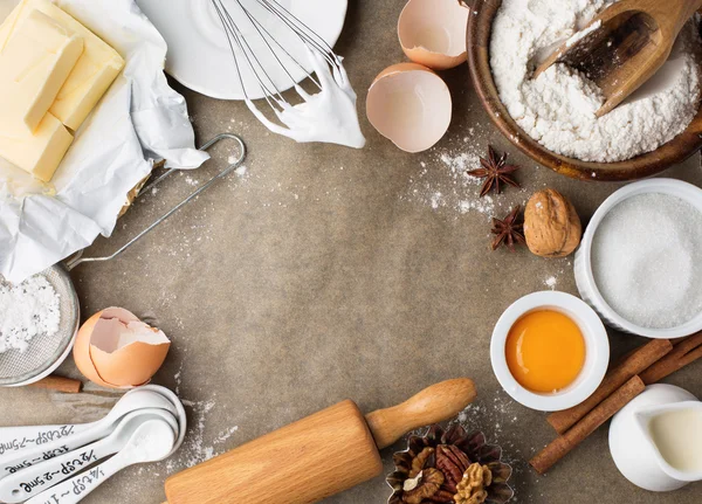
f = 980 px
how wide the walnut at (551,225) is, in cm?
2.9 centimetres
Does a 10 centimetres opening suffice to grasp the small white pitcher at (642,442) across its width?
Yes
How far away does the cinnamon stick at (612,382) sit from the point where this was shot, in cm?
50.4 centimetres
